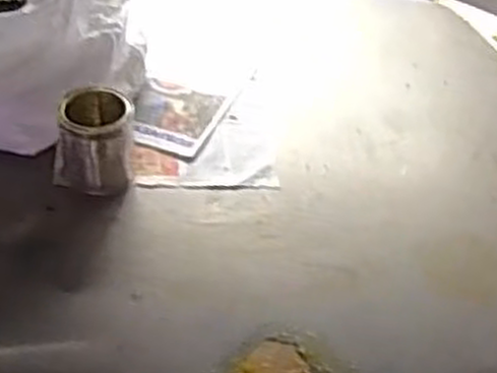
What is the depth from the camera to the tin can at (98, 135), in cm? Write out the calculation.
Opposite edges: (94, 87), (94, 196)
Physical size parallel to the image plane ~ 15.1 cm
Apparent size = 196 - 87 = 109 px
Focal length ~ 800 px
Distance = focal length * physical size / apparent size = 800 * 15.1 / 109 = 110.8 cm
